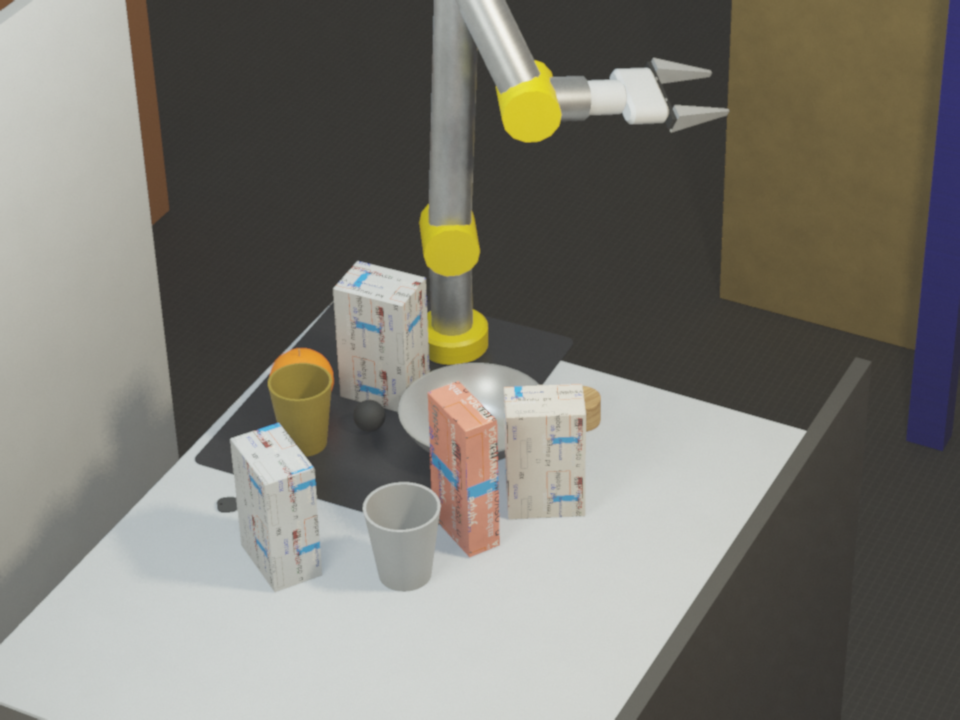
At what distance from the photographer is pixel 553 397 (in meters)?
2.94

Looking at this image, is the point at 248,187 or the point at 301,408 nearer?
the point at 301,408

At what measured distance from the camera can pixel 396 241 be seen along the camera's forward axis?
4.88m

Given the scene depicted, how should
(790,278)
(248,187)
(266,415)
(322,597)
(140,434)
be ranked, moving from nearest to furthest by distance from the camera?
(322,597) < (266,415) < (140,434) < (790,278) < (248,187)

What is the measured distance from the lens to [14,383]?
329.1 cm

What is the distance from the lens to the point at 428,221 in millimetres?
3173

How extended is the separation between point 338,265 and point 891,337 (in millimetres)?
1049

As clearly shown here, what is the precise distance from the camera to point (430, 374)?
10.349 feet

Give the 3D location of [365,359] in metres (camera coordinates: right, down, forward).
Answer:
(-0.142, -0.001, 3.150)

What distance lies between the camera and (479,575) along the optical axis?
2.93m

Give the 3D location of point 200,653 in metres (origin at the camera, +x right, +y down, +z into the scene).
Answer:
(-0.311, 0.327, 2.830)

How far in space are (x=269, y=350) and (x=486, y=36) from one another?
1.73 m

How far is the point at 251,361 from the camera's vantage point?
4.58m

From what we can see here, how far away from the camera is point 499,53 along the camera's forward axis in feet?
9.71

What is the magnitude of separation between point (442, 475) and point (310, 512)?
0.17m

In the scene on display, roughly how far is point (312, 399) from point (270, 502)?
0.24 metres

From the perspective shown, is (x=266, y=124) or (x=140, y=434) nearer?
(x=140, y=434)
